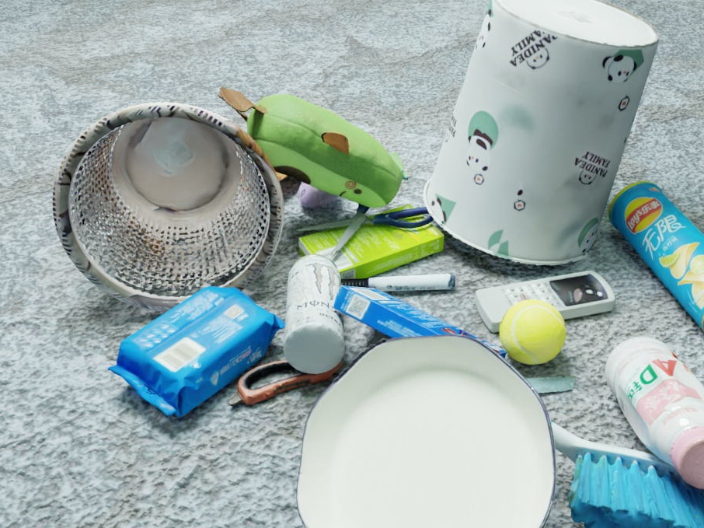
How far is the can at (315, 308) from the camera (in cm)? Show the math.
Opposite edges: (314, 254), (313, 373)
Physical size across the line of sight ≈ 12.1 cm
Size in pixels = √((314 − 313)² + (373 − 254)²) = 119 px
Focal length ≈ 710 px
Depth = focal length × physical size / size in pixels = 710 × 12.1 / 119 = 72.2 cm
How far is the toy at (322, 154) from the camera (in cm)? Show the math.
Opposite edges: (218, 94), (404, 178)
Physical size across the line of sight ≈ 23.7 cm
Size in pixels = √((404 − 218)² + (178 − 94)²) = 204 px
Depth = focal length × physical size / size in pixels = 710 × 23.7 / 204 = 82.5 cm
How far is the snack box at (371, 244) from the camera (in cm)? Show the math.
Opposite edges: (301, 254), (441, 232)
Physical size across the line of sight ≈ 17.0 cm
Size in pixels = √((441 − 301)² + (254 − 232)²) = 142 px
Depth = focal length × physical size / size in pixels = 710 × 17.0 / 142 = 85.0 cm
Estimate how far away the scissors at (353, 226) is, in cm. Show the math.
Opposite edges: (297, 230), (432, 219)
Physical size across the line of sight ≈ 16.5 cm
Size in pixels = √((432 − 297)² + (230 − 219)²) = 135 px
Depth = focal length × physical size / size in pixels = 710 × 16.5 / 135 = 86.8 cm
